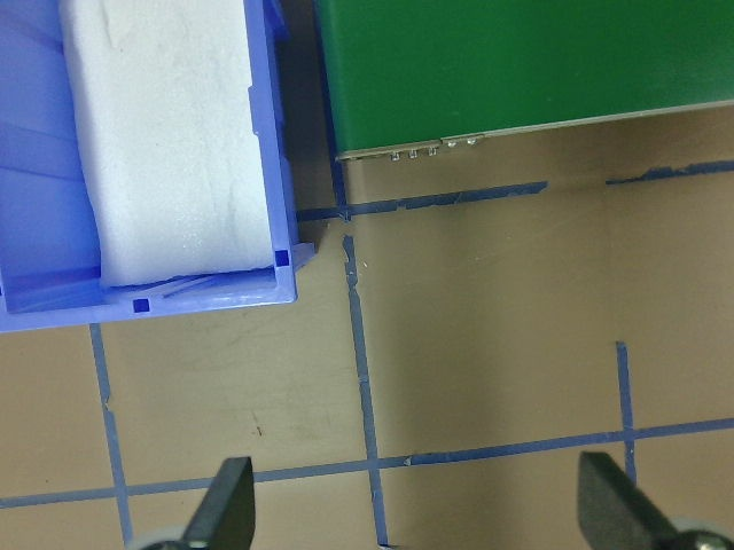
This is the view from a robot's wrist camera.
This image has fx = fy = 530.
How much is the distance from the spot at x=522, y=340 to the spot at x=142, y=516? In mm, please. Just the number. 394
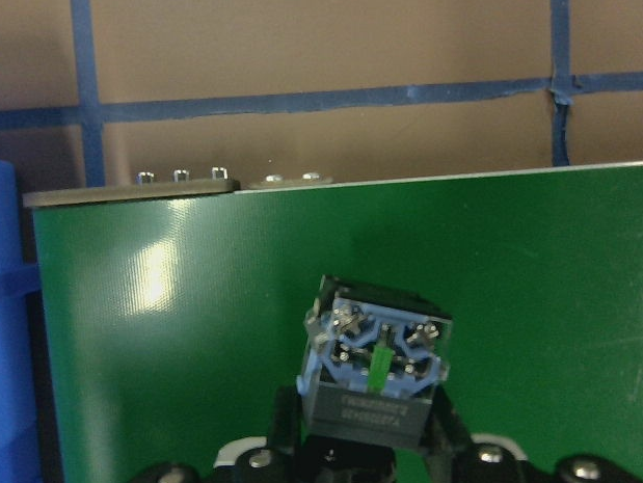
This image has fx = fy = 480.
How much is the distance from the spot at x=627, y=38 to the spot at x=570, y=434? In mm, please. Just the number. 203
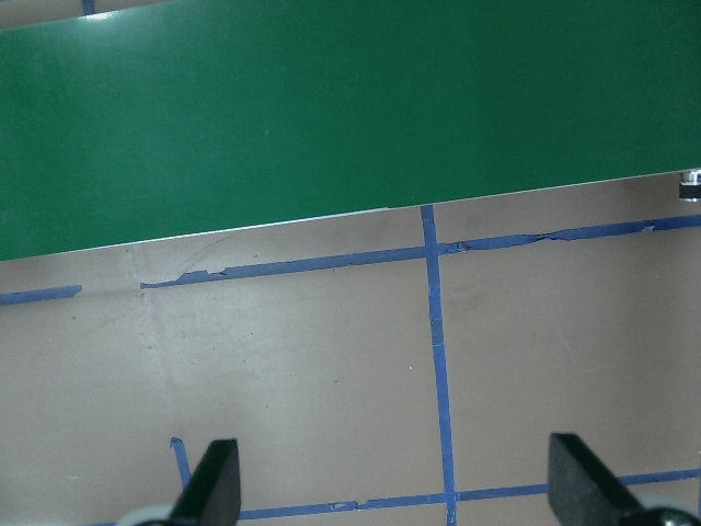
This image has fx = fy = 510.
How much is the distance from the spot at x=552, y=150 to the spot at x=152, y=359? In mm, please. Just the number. 368
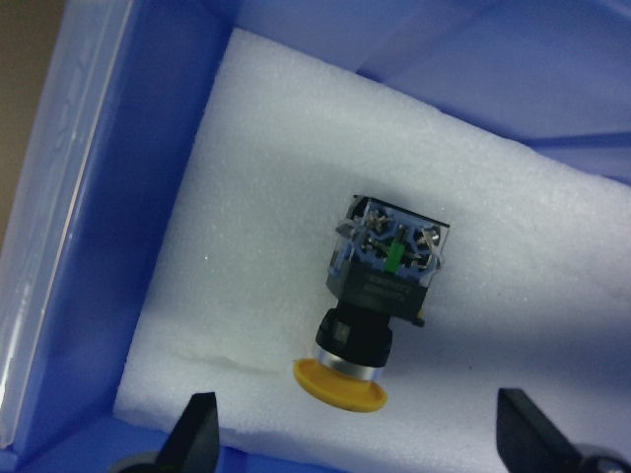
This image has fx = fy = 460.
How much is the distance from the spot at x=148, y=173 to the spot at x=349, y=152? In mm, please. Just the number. 78
